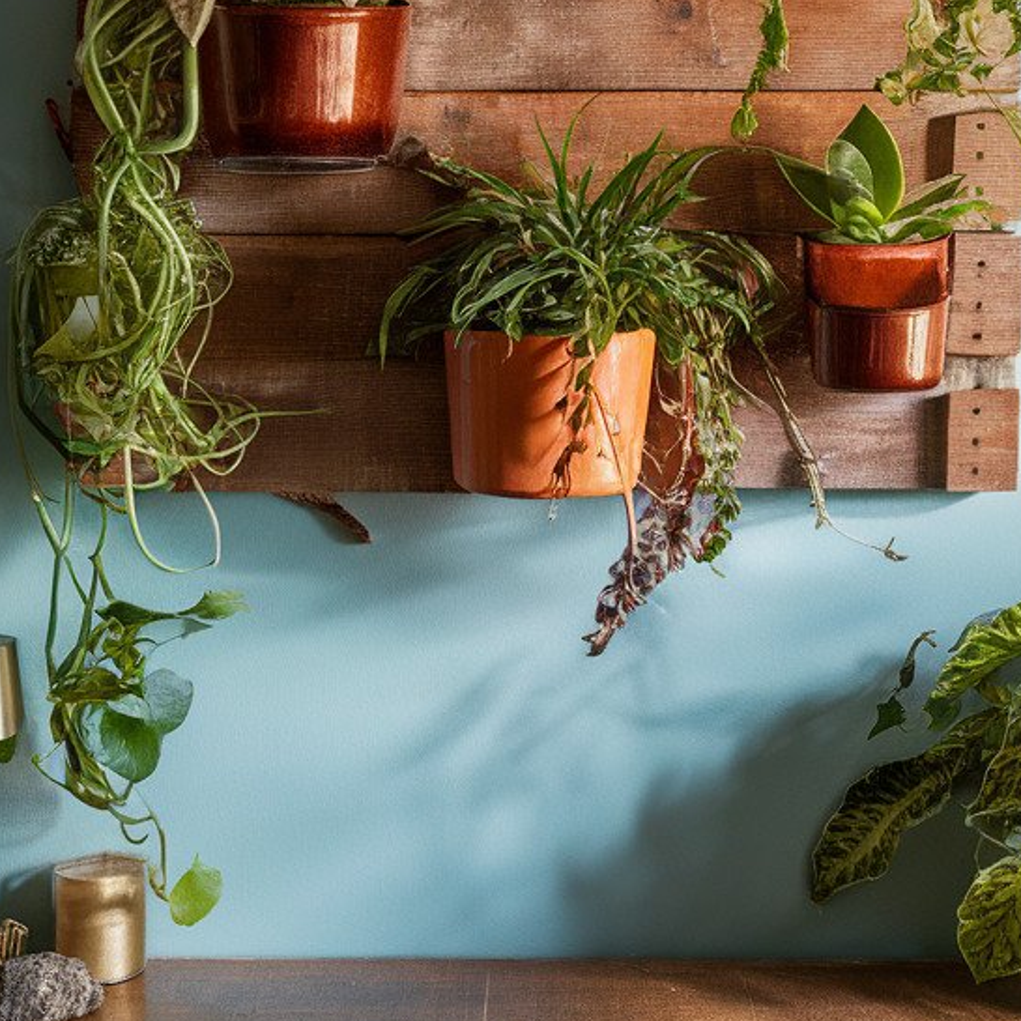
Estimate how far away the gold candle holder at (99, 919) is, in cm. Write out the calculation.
Endpoints: (103, 853), (104, 986)
True size ≈ 13.8 cm
Size in the image = √((104 - 103)² + (986 - 853)²) = 133 px
Focal length ≈ 1840 px
Depth = focal length · true size / size in the image = 1840 · 13.8 / 133 = 190.9 cm
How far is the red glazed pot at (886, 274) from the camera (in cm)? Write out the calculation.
Endpoints: (804, 277), (950, 274)
True size ≈ 14.3 cm
Size in the image = √((950 - 804)² + (277 - 274)²) = 146 px
Depth = focal length · true size / size in the image = 1840 · 14.3 / 146 = 180.2 cm
